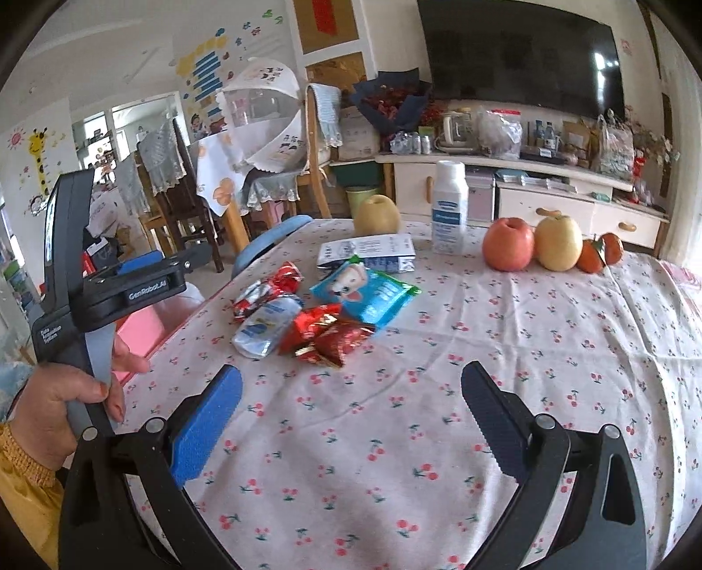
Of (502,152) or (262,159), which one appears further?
(262,159)

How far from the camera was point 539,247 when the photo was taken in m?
0.31

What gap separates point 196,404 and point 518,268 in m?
0.37

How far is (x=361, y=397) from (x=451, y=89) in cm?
160.0

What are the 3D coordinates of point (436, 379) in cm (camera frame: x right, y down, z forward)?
(7.4, 8.1, 21.7)

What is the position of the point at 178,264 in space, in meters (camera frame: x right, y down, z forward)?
(-0.110, -0.014, 0.149)

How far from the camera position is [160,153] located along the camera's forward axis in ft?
3.37

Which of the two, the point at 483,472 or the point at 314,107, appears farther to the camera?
the point at 314,107

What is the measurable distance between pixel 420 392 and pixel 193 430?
0.606 ft

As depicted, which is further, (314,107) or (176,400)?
(314,107)

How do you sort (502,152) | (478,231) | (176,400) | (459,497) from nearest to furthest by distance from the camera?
(459,497) < (176,400) < (478,231) < (502,152)

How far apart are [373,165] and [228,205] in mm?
824

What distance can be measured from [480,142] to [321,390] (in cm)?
137.0

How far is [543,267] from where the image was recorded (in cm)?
31.9

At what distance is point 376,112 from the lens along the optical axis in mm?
1219

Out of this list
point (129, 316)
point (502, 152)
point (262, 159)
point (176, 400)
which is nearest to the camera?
point (176, 400)

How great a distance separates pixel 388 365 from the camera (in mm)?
240

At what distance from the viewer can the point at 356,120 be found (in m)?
1.39

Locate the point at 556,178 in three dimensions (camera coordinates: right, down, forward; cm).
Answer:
(106.4, -56.2, 103.2)

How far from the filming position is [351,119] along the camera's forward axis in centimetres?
139.5

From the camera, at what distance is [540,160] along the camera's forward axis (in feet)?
3.33

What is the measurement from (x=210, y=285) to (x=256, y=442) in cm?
141.6

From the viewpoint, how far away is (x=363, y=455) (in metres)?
0.17
